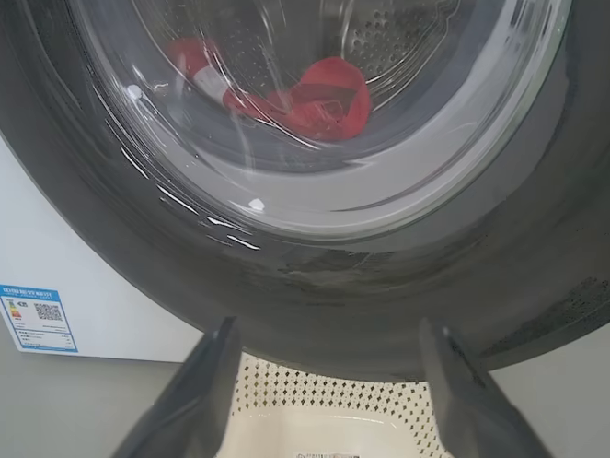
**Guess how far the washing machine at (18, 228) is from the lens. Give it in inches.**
Depth: 17.5 in.

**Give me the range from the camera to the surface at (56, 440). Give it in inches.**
Roughly 18.4 in.

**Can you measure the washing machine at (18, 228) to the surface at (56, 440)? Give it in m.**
Best guess: 0.226 m.

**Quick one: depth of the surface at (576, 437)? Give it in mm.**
That's 603 mm.

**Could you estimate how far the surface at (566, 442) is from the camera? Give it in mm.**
About 588 mm.

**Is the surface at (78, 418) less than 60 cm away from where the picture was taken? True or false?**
True

